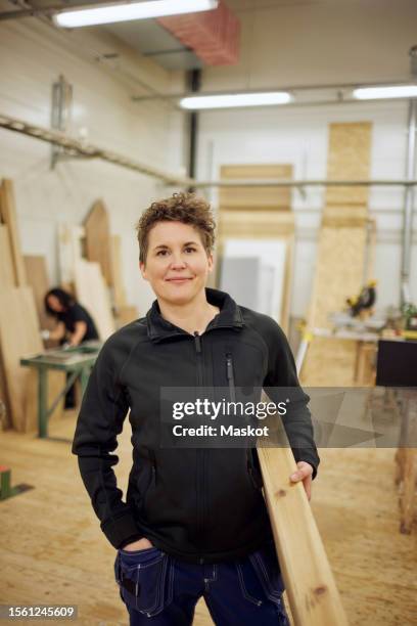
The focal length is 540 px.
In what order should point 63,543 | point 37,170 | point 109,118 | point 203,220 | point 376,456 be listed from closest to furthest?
point 203,220
point 63,543
point 376,456
point 37,170
point 109,118

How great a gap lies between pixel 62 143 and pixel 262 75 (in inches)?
150

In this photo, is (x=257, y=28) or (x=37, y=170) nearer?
(x=37, y=170)

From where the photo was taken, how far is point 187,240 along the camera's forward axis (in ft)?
4.18

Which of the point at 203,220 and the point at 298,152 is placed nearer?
the point at 203,220

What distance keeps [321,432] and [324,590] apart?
1.37 feet

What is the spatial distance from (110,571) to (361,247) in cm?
587

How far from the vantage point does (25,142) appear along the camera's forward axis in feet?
17.6

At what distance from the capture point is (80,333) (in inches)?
207

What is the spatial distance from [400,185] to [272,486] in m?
6.89

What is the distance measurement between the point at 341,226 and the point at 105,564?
5960 millimetres

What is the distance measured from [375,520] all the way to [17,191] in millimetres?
4298

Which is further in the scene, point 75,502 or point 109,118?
point 109,118

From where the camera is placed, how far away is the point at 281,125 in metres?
7.91

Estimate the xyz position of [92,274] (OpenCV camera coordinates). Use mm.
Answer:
(-1341, -443, 6285)

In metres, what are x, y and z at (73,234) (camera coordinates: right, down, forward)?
(-1.51, -0.87, 6.05)

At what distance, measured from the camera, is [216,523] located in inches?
49.3

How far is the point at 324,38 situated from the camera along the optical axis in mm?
7426

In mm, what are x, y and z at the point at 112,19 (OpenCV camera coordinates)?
(-744, -2280, 4234)

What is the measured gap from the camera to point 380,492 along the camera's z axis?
3.60 m

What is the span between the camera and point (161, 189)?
316 inches

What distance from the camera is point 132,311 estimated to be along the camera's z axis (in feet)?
23.6

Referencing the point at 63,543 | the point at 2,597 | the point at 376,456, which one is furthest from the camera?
the point at 376,456
